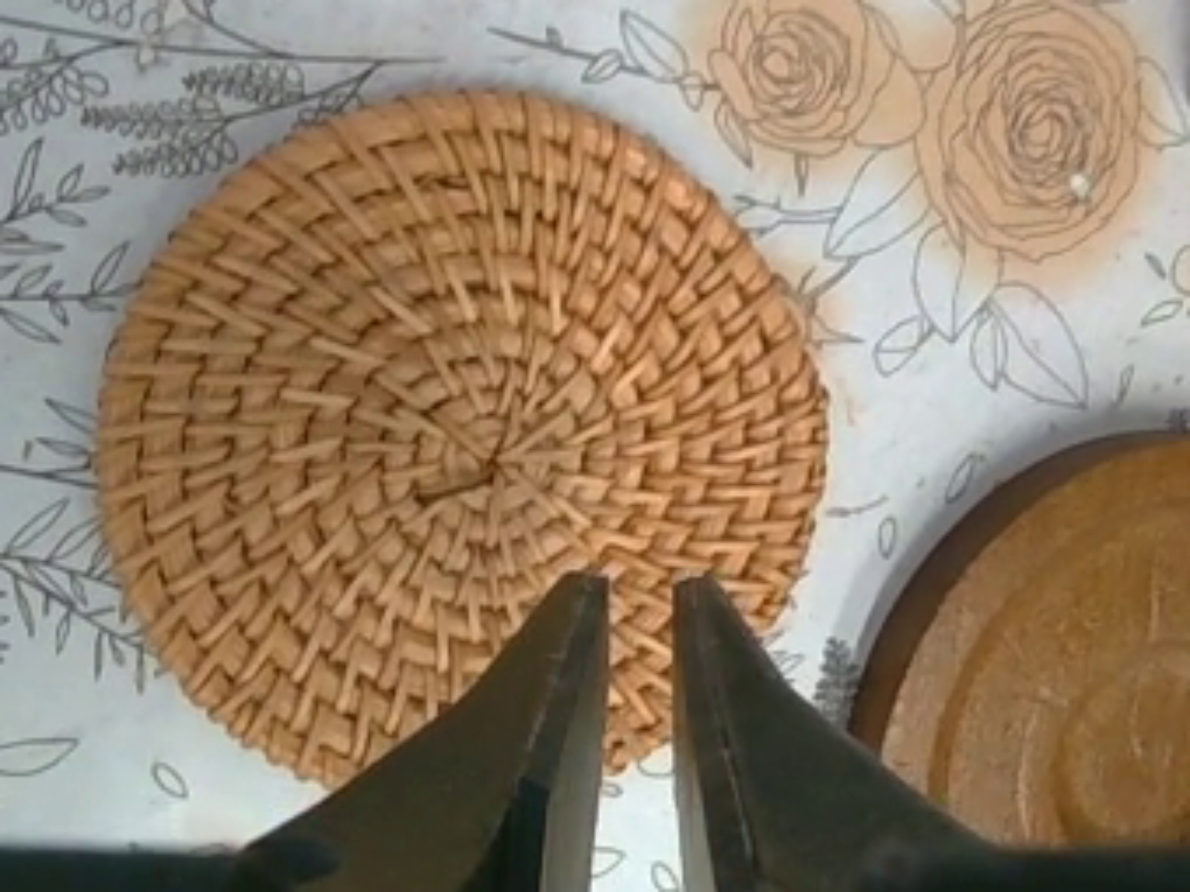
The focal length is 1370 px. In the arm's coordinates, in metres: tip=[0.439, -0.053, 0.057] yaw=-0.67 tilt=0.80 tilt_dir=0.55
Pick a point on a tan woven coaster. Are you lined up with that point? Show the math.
Tan woven coaster: at (460, 358)
Where the gripper would land, going straight down: (538, 530)
Gap right in the image ≈ -0.010 m
Gap up in the image ≈ 0.024 m
Image right, in the arm's axes = (cos(yaw), sin(yaw)) = (cos(-0.67), sin(-0.67)) = (0.784, -0.621)
Image up, in the arm's axes = (-sin(yaw), cos(yaw)) = (0.621, 0.784)
Move = gap right × image right + gap up × image up = -0.010 × (0.784, -0.621) + 0.024 × (0.621, 0.784) = (0.007, 0.025) m
New position = tip + move = (0.439, -0.053) + (0.007, 0.025) = (0.446, -0.028) m
Length of the move = √(0.007² + 0.025²) = 0.026 m
Lined up (within 0.02 m)? 0.026 ≥ 0.02, so no
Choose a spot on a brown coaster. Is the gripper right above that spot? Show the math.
Brown coaster: at (1160, 648)
Where the gripper would land, going straight down: (538, 530)
Gap right in the image ≈ 0.104 m
Gap up in the image ≈ -0.027 m
Image right, in the arm's axes = (cos(yaw), sin(yaw)) = (cos(-0.67), sin(-0.67)) = (0.784, -0.621)
Image up, in the arm's axes = (-sin(yaw), cos(yaw)) = (0.621, 0.784)
Move = gap right × image right + gap up × image up = 0.104 × (0.784, -0.621) + (-0.027) × (0.621, 0.784) = (0.065, -0.086) m
New position = tip + move = (0.439, -0.053) + (0.065, -0.086) = (0.504, -0.139) m
Length of the move = √(0.065² + (-0.086)²) = 0.108 m
Lined up (within 0.02 m)? 0.108 ≥ 0.02, so no
